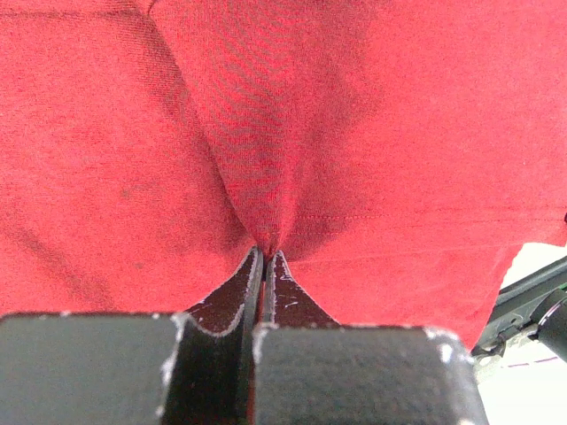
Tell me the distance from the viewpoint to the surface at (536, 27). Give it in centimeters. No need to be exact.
Approximately 15 cm.
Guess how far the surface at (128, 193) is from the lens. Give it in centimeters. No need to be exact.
Approximately 14 cm.
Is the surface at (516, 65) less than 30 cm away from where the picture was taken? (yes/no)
Yes.
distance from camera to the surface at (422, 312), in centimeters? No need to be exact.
Approximately 24 cm.
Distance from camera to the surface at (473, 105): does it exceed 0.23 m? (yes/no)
No.
